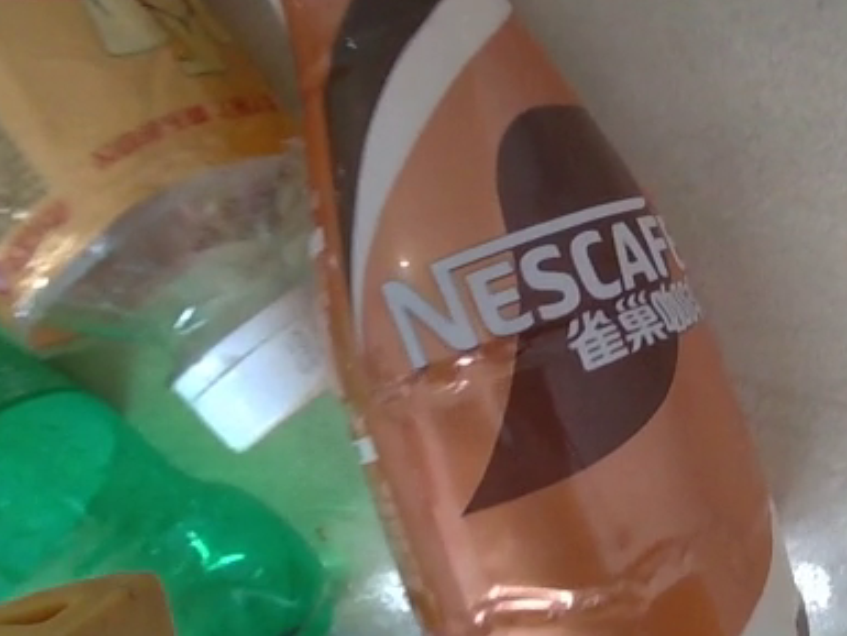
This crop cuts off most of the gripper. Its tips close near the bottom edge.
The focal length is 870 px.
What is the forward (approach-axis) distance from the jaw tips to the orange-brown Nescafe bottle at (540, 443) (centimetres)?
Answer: Close to 2 cm.
